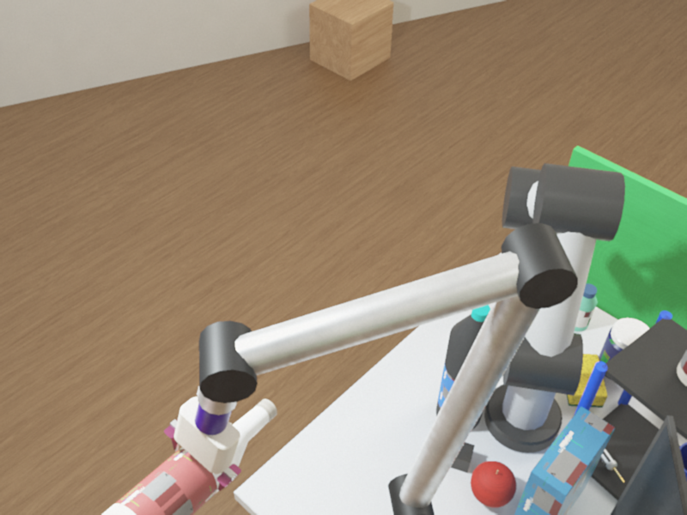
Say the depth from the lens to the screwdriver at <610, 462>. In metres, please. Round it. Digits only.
1.4
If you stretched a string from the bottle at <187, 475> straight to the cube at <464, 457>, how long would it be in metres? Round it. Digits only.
0.6
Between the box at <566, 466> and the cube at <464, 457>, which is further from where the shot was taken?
cube
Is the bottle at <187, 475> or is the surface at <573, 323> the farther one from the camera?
surface at <573, 323>
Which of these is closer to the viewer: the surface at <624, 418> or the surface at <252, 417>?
surface at <252, 417>
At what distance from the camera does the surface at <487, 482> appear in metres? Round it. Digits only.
1.3
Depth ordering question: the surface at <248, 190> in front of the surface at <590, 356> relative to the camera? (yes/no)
no
